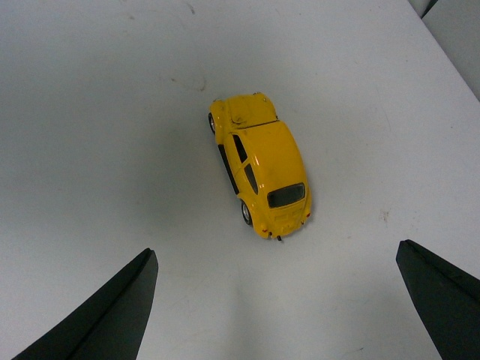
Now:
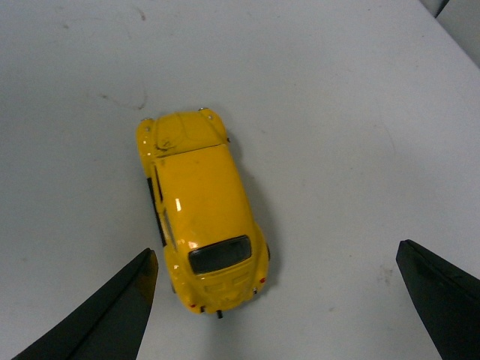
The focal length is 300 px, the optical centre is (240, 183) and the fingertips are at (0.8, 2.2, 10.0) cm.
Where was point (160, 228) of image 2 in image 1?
[232, 181]
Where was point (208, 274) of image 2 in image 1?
[278, 208]
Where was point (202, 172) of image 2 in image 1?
[272, 139]
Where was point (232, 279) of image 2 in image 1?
[292, 212]
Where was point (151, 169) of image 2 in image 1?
[227, 138]
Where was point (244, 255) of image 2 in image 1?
[300, 196]
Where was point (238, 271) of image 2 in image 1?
[296, 206]
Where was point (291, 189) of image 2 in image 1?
[318, 154]
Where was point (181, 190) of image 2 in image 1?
[260, 152]
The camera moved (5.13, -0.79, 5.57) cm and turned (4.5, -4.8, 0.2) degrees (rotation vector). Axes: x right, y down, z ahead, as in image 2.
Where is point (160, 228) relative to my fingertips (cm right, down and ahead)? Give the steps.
Match in image 1: (232, 181)
Lens distortion: small
With the camera's turn undone = (232, 181) rotated by (-4.5, 4.8, -0.2) degrees = (257, 205)
Parallax in x = 257 - 160 = 97 px
Pixels from centre = 257 - 240 = 17 px
Depth = (focal length * move right - pixels from centre * move ahead) / parallax = (300 * 5.13 - 17 * 5.57) / 97 = (1539 - 94.69) / 97 = 1444.31 / 97 = 14.9 cm
Right of the camera = (x - centre x) * depth / focal length = (160 - 240) * 14.9 / 300 = -4.0 cm
Down from the camera = (y - centre y) * depth / focal length = (228 - 183) * 14.9 / 300 = 2.2 cm
From the fingertips = (right, down, depth) - fingertips = (-4.0, 2.2, 14.9) - (0.8, 2.2, 10.0) = (-4.8, 0.0, 4.9) cm
If I closed now, would that point be between the fingertips? no
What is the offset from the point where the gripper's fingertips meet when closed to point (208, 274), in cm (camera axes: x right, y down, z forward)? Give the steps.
Match in image 1: (278, 208)
Lens distortion: small
With the camera's turn undone = (278, 208) rotated by (-4.5, 4.8, -0.2) degrees = (305, 232)
Parallax in x = 305 - 208 = 97 px
Pixels from centre = 305 - 240 = 65 px
Depth = (focal length * move right - pixels from centre * move ahead) / parallax = (300 * 5.13 - 65 * 5.57) / 97 = (1539 - 362.05) / 97 = 1176.95 / 97 = 12.1 cm
Right of the camera = (x - centre x) * depth / focal length = (208 - 240) * 12.1 / 300 = -1.3 cm
Down from the camera = (y - centre y) * depth / focal length = (274 - 183) * 12.1 / 300 = 3.7 cm
From the fingertips = (right, down, depth) - fingertips = (-1.3, 3.7, 12.1) - (0.8, 2.2, 10.0) = (-2.1, 1.5, 2.1) cm
If I closed now, would that point be between the fingertips? no
